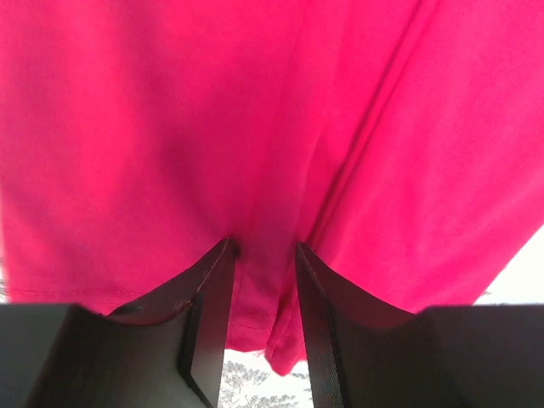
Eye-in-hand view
From the camera's point of view, is the spot at pixel (x=141, y=172) more than 20 centimeters away? Answer yes or no.
=> no
whats closer to the camera the spot at pixel (x=229, y=145) or the spot at pixel (x=382, y=305)
Tell me briefly.
=> That's the spot at pixel (x=382, y=305).
Check whether the spot at pixel (x=135, y=91) lies at a greater depth than the spot at pixel (x=152, y=312). Answer yes or no.
=> yes
What is the depth value of the spot at pixel (x=225, y=99) (cm)? Round it. Tell me briefly.
=> The depth is 12 centimeters.
From where this photo was taken, how far away is the spot at pixel (x=15, y=139) (cm)? Round it. Tell me briefly.
=> 12 centimeters, roughly.
Estimate the distance that separates the spot at pixel (x=382, y=305) and the spot at pixel (x=229, y=145). Give it in cm. Round it. Tell me briefly.
=> Close to 8 centimeters.
Give me the direct distance from the spot at pixel (x=141, y=172) to the spot at pixel (x=135, y=91). Give it in cm. Round it. Tell me briefly.
=> Around 3 centimeters.
